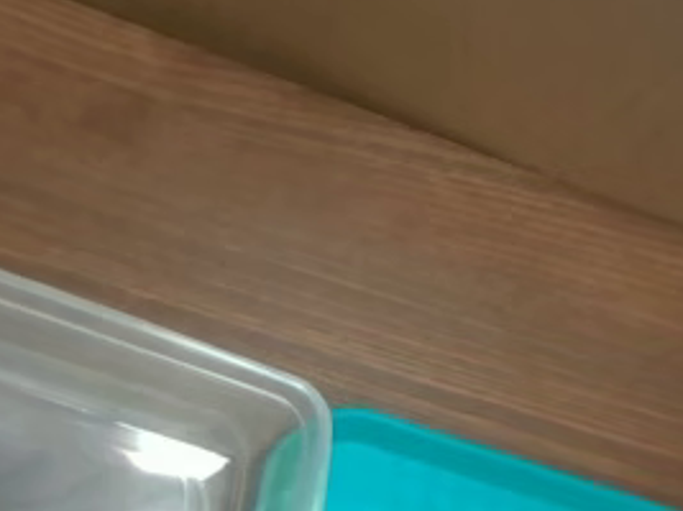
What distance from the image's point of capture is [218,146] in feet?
1.572

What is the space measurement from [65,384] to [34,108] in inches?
6.42

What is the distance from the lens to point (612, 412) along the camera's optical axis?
497mm

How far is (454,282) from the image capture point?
19.55 inches

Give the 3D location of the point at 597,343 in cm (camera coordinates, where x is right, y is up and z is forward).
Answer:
(15.3, -5.4, 51.4)

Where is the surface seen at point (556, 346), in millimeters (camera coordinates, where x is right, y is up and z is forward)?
(126, -54, 504)

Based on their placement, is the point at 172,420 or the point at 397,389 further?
the point at 397,389

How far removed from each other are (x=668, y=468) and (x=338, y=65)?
1.002ft

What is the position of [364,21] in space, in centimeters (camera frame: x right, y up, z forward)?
(1.1, 12.8, 46.5)

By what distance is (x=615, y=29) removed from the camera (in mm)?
438

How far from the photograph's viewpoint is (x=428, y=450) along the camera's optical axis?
1.427 ft

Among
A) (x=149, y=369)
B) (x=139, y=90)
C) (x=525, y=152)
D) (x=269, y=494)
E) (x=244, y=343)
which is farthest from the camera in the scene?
(x=525, y=152)

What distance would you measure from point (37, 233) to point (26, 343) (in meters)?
0.085

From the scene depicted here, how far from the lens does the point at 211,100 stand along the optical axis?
49.0 cm

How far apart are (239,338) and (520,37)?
218mm

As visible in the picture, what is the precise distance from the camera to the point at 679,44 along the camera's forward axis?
0.439 metres

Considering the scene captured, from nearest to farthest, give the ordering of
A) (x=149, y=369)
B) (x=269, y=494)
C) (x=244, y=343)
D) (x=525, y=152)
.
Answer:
(x=149, y=369)
(x=269, y=494)
(x=244, y=343)
(x=525, y=152)

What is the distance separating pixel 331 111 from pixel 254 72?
5.2cm

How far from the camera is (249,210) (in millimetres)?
468

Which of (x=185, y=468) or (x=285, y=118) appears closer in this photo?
(x=185, y=468)

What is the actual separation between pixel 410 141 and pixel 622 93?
12.5cm

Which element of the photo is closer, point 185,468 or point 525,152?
point 185,468

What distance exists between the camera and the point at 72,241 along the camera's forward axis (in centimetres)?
42.4
